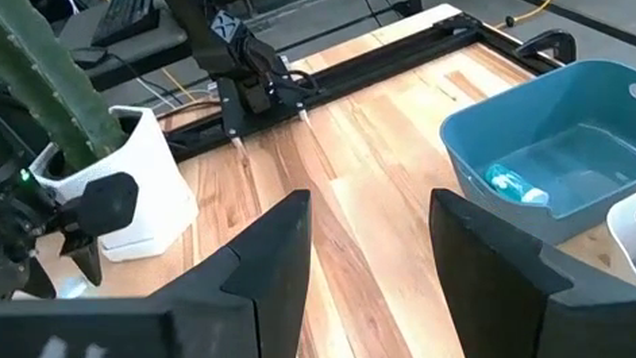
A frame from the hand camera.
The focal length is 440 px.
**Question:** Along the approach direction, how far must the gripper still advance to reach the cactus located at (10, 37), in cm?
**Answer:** 30.8

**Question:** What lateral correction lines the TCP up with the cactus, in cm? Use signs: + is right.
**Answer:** -31.2

